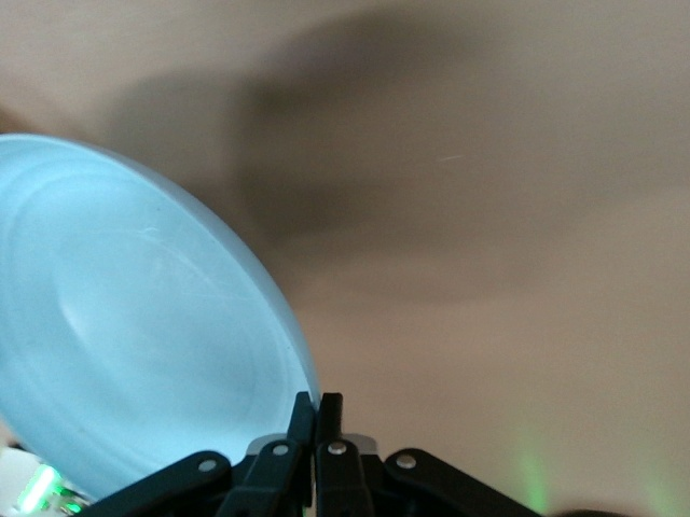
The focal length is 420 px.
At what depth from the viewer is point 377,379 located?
0.43m

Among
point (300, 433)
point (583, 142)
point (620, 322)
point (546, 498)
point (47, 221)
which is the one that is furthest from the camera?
point (546, 498)

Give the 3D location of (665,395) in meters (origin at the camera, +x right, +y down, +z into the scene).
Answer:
(0.266, 0.114, 0.346)

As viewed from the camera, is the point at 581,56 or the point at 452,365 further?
the point at 452,365

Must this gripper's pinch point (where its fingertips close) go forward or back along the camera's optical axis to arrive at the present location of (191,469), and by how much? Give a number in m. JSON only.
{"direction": "back", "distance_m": 0.058}

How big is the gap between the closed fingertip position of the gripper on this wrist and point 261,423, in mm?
43

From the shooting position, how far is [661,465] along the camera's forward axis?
411 millimetres

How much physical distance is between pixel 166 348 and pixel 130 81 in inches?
7.37

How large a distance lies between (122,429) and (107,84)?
221 mm

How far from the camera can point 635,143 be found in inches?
8.86

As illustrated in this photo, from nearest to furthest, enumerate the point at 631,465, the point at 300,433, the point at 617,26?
1. the point at 300,433
2. the point at 617,26
3. the point at 631,465

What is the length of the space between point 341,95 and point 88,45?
166 mm

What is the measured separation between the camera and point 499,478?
504mm

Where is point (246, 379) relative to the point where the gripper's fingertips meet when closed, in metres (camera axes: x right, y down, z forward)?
(-0.035, -0.006, 0.022)

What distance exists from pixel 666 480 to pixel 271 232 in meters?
0.47

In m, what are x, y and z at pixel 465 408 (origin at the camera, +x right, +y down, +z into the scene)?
(0.120, 0.153, 0.426)

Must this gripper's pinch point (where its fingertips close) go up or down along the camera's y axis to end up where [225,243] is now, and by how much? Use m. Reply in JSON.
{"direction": "up", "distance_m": 0.065}

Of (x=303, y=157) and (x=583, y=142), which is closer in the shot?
(x=583, y=142)

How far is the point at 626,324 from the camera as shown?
30.7 cm

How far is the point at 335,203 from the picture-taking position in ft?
0.98

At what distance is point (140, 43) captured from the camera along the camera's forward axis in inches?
10.02

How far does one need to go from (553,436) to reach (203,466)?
421 mm

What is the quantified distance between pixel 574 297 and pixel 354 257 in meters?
0.17

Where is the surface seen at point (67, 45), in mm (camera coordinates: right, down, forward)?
(-181, -139, 267)

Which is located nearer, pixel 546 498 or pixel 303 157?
pixel 303 157

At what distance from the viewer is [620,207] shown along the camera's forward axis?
25.0 centimetres

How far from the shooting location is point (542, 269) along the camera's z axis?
0.960 feet
